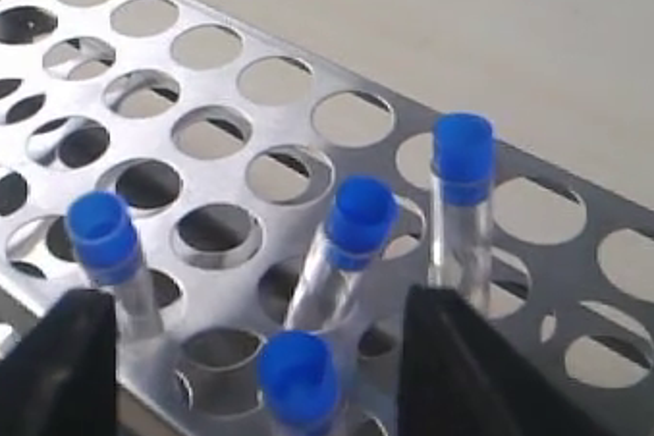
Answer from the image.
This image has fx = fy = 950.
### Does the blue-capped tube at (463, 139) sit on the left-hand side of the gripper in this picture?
No

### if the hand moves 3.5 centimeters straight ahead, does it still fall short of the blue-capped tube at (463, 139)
Yes

